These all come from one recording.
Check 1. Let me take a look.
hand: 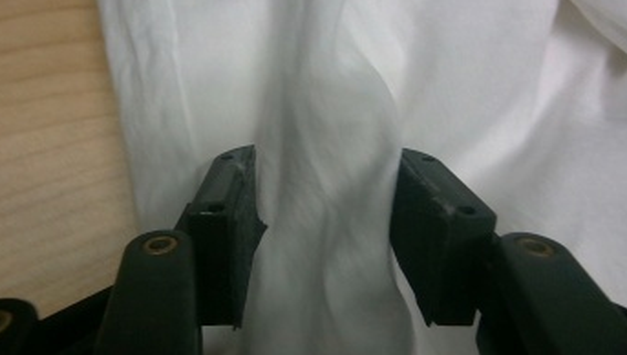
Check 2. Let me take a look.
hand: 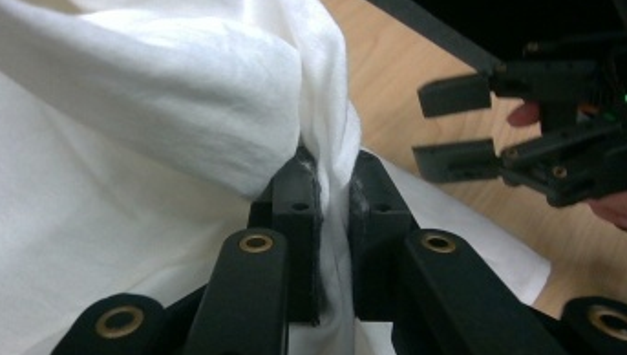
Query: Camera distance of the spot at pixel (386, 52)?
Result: Somewhere near 38.2 cm.
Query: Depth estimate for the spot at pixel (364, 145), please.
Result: 31.5 cm from the camera.
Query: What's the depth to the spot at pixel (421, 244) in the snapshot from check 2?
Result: Maybe 7.3 cm.
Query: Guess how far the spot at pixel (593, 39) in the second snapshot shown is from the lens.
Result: 21.7 cm or so.
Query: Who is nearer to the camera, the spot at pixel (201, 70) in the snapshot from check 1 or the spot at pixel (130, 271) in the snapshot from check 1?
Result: The spot at pixel (130, 271) in the snapshot from check 1.
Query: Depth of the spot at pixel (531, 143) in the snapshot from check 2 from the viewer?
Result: About 19.2 cm from the camera.
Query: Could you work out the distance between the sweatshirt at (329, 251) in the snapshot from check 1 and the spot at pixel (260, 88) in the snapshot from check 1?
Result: Looks like 5.1 cm.
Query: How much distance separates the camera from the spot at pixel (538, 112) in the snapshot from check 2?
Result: 24.3 cm, roughly.
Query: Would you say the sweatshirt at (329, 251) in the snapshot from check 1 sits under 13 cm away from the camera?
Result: Yes.
